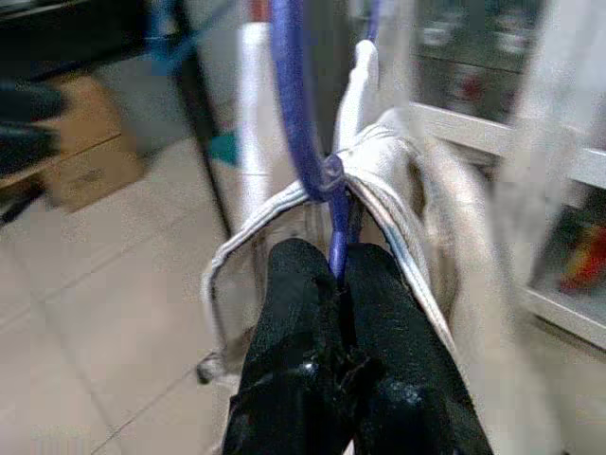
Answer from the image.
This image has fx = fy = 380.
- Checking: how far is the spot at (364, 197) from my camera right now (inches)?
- Approximately 3.8in.
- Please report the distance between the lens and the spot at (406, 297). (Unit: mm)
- Approximately 73mm.
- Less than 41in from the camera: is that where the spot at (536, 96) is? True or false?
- True.
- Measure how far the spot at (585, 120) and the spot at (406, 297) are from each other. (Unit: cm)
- Approximately 74.2cm.
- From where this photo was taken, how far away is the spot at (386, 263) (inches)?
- Approximately 3.2in.
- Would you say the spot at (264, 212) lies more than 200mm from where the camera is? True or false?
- False.
